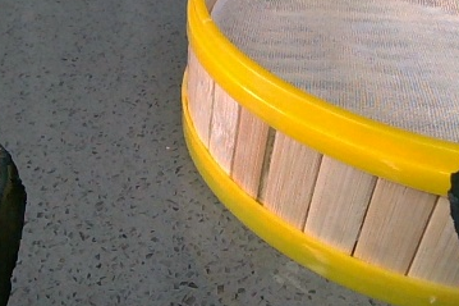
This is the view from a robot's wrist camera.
Q1. The gripper tips — how far from the yellow-rimmed steamer basket at pixel column 343, row 188? Give it in millimetres. Digits only.
A1. 76

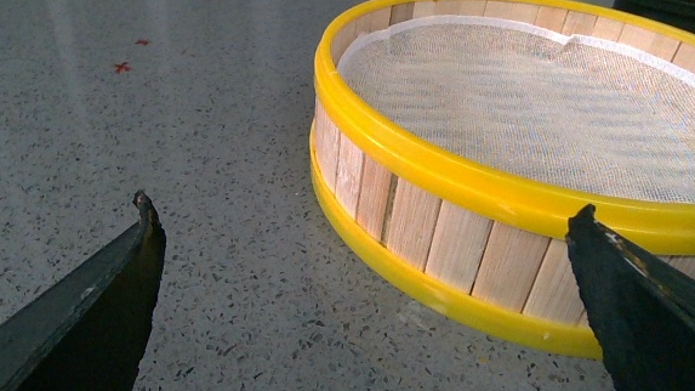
Q2. The gripper tips — how far from the yellow-rimmed steamer basket at pixel column 462, row 232? Give it in millimetres. Digits only.
A2. 76

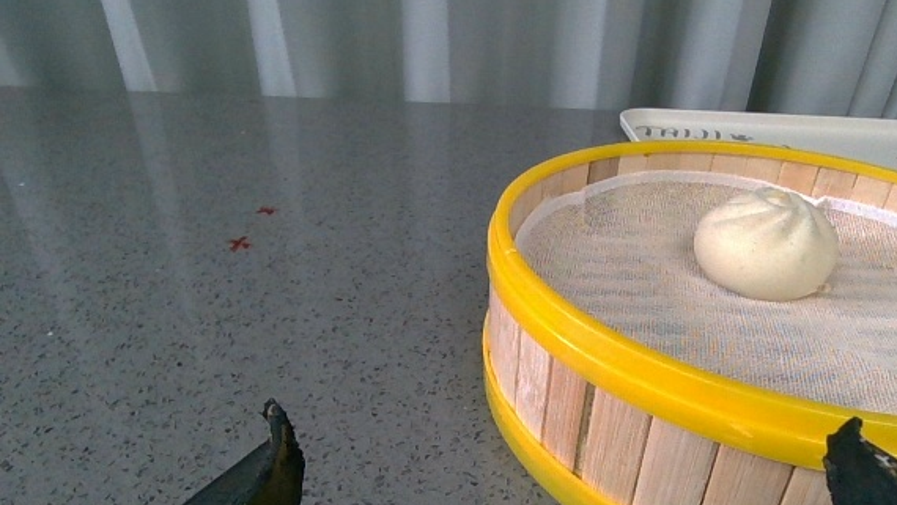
Q3. The gripper tips — how far from the yellow-rimmed steamer basket at pixel column 686, row 461? Give it in millimetres. Digits only.
A3. 74

